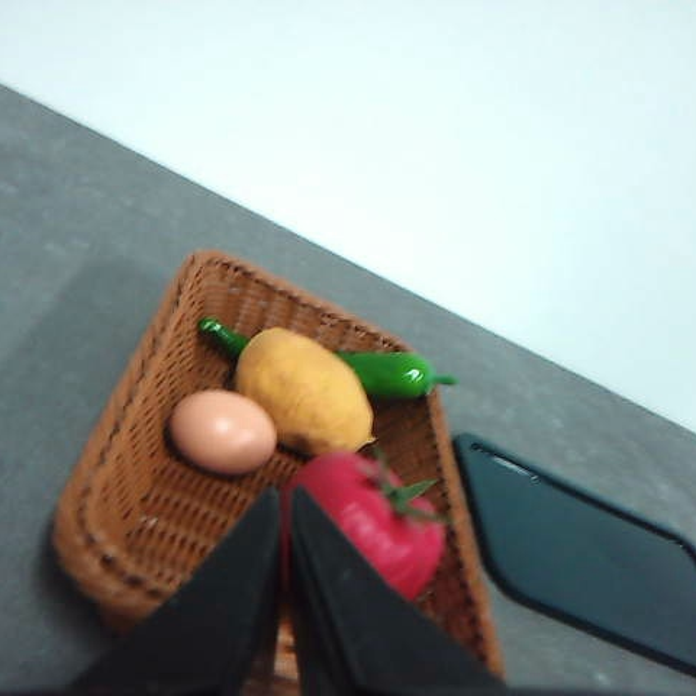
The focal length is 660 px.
horizontal and vertical end effector correction for the tomato: Right by 41 millimeters and down by 105 millimeters.
the green pepper depth along approach from the jaw tips: 300 millimeters.
lateral correction for the green pepper: Right.
sideways alignment to the yellow-orange round fruit: Right by 9 millimeters.
